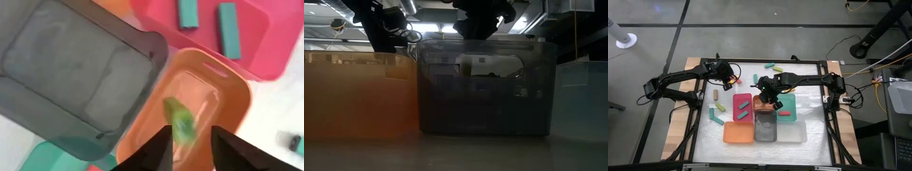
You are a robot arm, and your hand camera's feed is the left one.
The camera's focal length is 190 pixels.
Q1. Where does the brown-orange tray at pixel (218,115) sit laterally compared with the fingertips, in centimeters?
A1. Right 5.5 cm.

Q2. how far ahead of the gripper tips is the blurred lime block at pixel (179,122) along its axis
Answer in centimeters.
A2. 12.6 cm.

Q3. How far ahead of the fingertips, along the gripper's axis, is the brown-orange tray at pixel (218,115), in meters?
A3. 0.144 m.

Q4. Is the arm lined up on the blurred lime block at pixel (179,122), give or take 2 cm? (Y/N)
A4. N.

